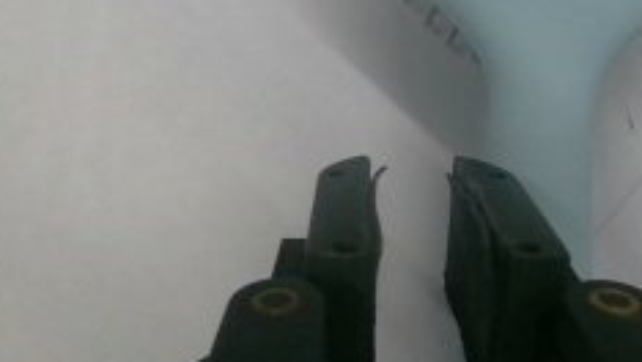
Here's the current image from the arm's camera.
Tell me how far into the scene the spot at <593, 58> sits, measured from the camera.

9.6 cm.

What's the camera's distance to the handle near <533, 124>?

9.8 cm.

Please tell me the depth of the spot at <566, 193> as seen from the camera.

9.8 cm.

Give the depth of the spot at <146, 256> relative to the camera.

14.5 cm.

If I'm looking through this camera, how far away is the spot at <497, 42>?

9.7 cm.

